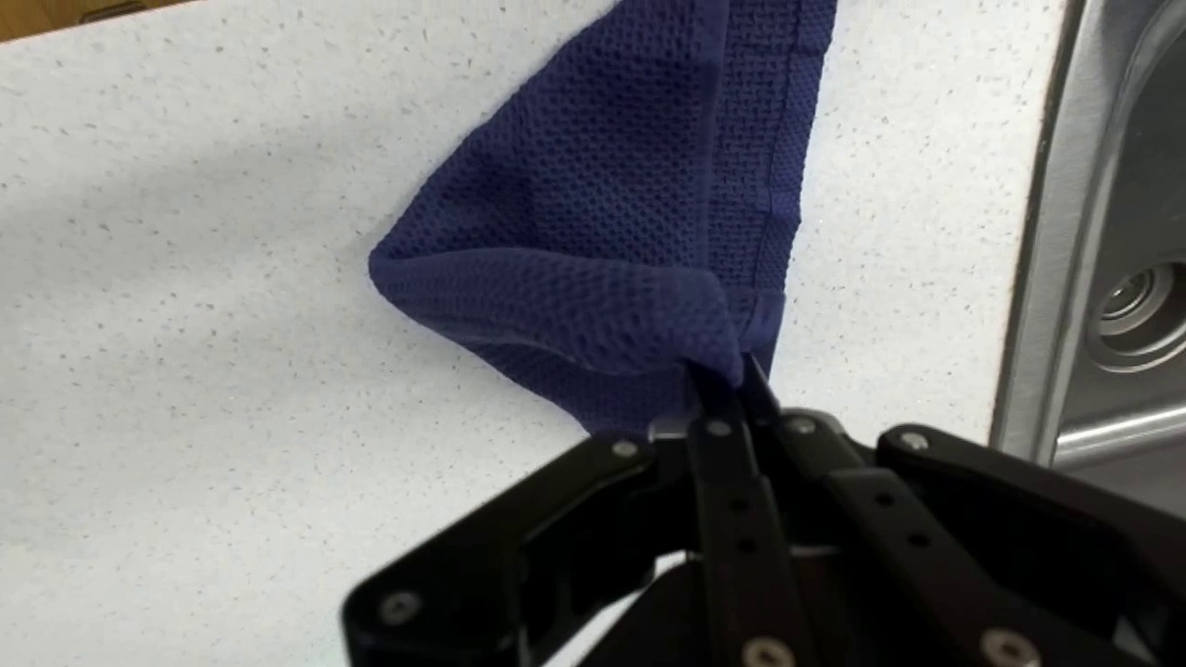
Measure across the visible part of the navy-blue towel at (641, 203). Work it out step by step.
Physical size ≈ 16.8 cm
Endpoints: (439, 169), (795, 229)
Apparent size = √((795 − 439)² + (229 − 169)²) = 361 px
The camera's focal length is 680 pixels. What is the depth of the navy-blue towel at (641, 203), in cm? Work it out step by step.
Depth = focal length × physical size / apparent size = 680 × 16.8 / 361 = 31.6 cm
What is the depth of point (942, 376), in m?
0.394
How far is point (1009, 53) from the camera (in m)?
0.300
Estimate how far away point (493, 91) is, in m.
0.281
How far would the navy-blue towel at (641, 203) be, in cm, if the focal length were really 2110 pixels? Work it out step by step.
Depth = focal length × physical size / apparent size = 2110 × 16.8 / 361 = 98.2 cm
